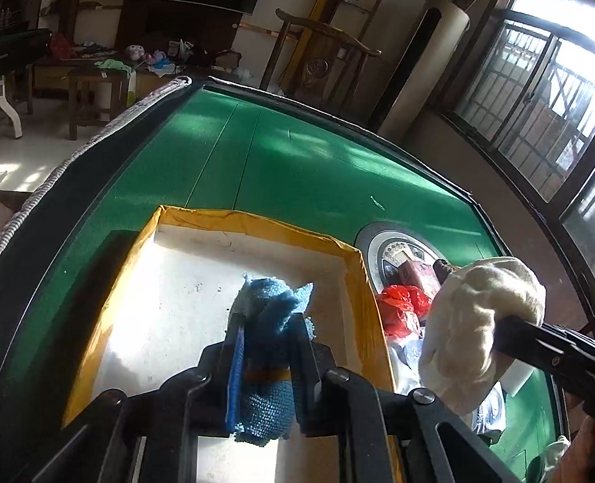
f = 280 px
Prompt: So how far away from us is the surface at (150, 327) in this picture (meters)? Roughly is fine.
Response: 0.16 meters.

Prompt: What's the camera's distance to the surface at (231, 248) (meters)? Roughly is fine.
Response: 0.23 meters.

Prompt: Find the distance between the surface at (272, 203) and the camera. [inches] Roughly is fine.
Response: 12 inches.

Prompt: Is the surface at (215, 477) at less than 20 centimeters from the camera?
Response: Yes.

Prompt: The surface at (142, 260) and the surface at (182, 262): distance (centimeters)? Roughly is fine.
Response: 4 centimeters.

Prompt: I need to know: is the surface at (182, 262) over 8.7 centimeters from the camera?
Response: Yes.

